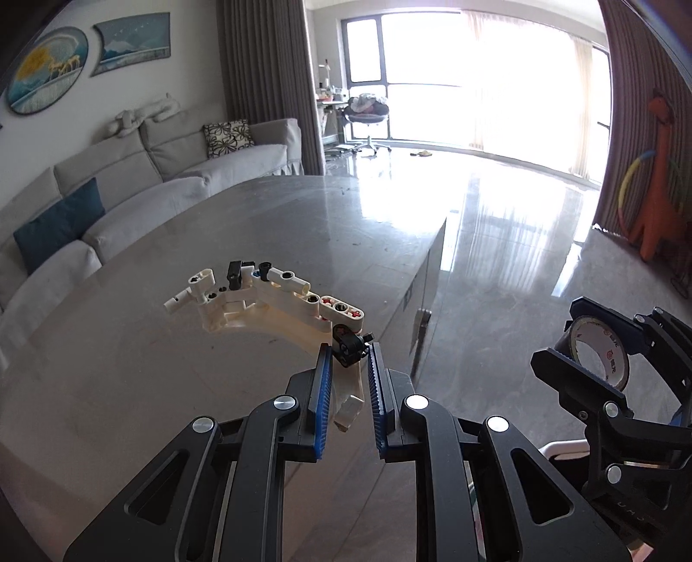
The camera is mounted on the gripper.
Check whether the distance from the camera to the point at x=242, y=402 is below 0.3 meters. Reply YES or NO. YES
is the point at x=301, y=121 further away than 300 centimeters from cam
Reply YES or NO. NO
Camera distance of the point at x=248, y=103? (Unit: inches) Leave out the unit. 74.8
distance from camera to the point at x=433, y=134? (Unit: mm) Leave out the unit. 3118
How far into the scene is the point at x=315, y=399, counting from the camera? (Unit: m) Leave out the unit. 0.078
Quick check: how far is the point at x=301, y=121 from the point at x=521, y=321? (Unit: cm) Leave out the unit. 211.1
